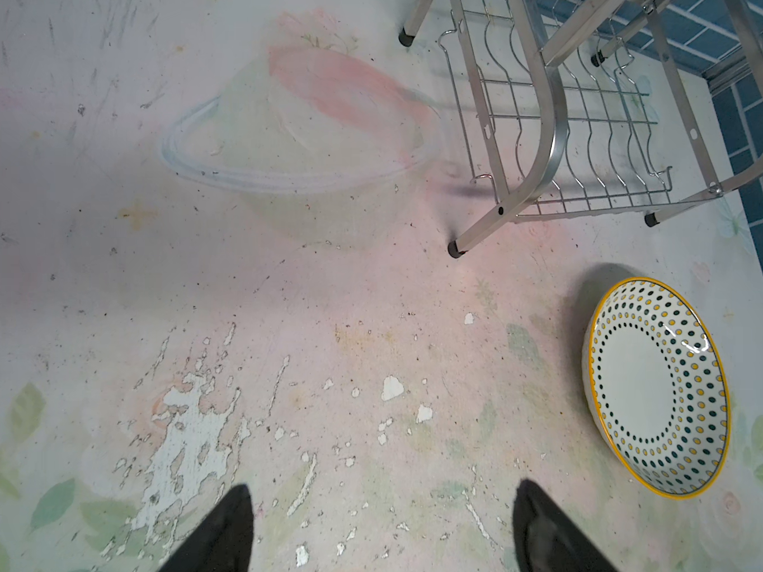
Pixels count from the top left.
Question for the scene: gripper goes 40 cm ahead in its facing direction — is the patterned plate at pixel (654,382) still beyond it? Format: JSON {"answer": false}
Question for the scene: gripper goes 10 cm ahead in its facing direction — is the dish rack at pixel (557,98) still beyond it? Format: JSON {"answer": true}
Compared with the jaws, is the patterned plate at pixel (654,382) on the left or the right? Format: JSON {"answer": "right"}
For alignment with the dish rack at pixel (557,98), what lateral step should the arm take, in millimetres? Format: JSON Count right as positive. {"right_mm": 112}
